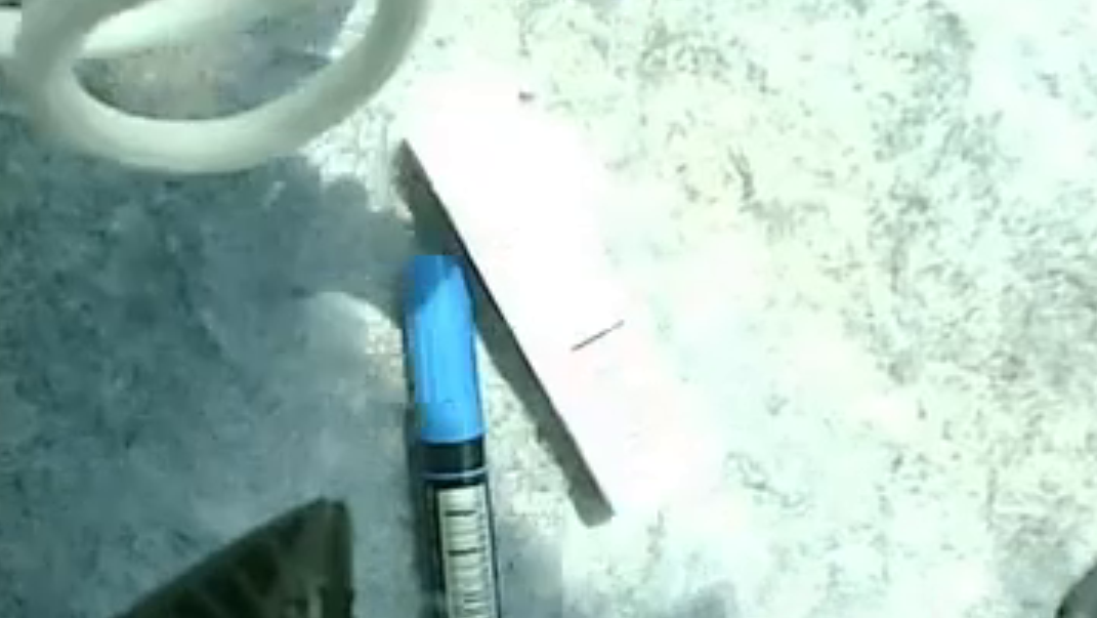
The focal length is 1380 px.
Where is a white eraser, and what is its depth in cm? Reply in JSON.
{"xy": [514, 179], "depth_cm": 18.1}
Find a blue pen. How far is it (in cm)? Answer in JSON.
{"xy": [437, 318], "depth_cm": 19.1}
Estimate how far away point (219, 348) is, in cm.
19.7
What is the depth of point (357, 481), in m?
0.200
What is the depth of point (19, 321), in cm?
19.6
